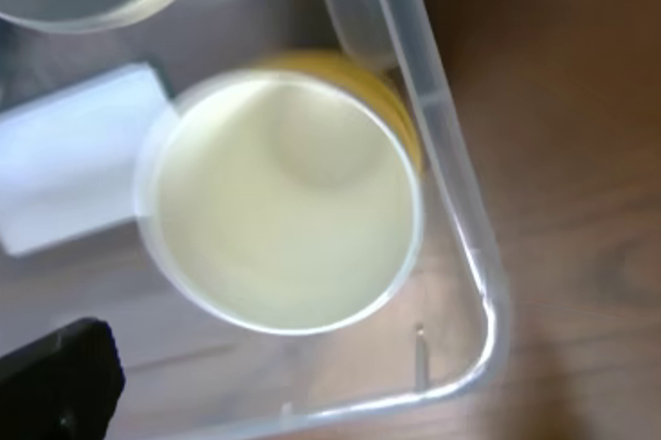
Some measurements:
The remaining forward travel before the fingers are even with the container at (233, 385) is 0.185 m.
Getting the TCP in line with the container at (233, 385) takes 0.093 m left and 0.192 m down.
